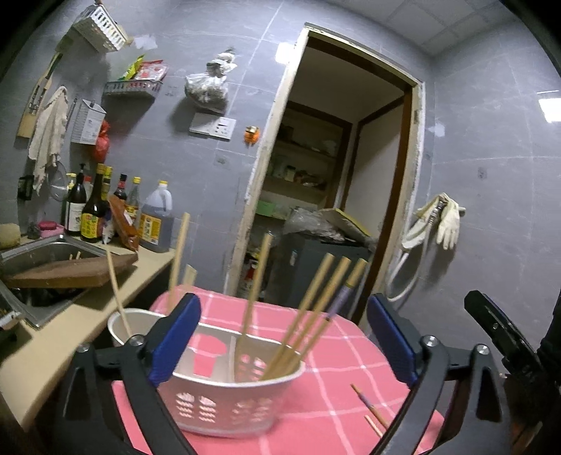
The point at column 345, row 132 appears at a camera distance of 2038 mm.
The point at column 264, row 189 has a depth from the camera of 2108 mm.
In the real scene, the point at column 208, row 375 and the point at column 345, row 132 are separated by 2353 mm, point to point.
